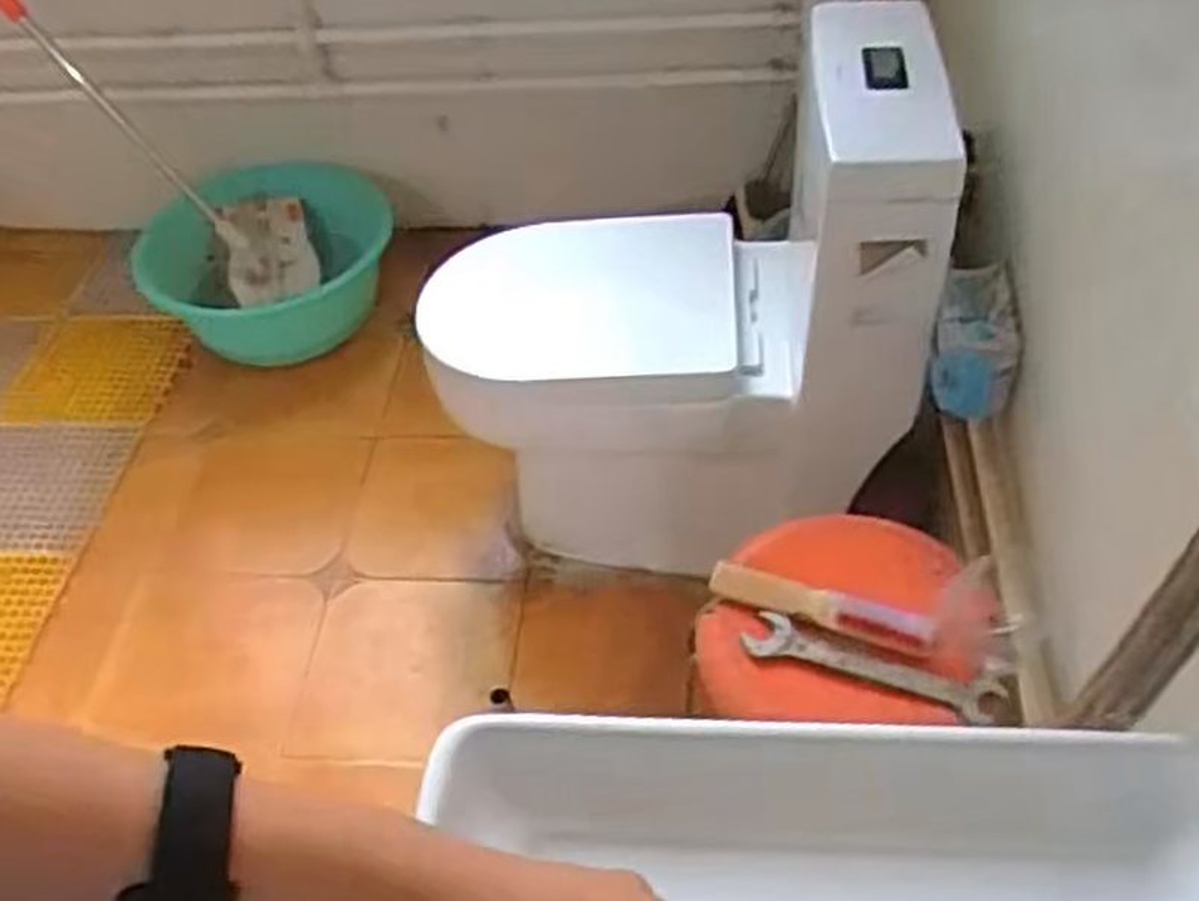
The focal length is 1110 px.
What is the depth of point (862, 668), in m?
0.991
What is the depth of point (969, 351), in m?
1.160
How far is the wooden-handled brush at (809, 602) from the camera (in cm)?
102.9
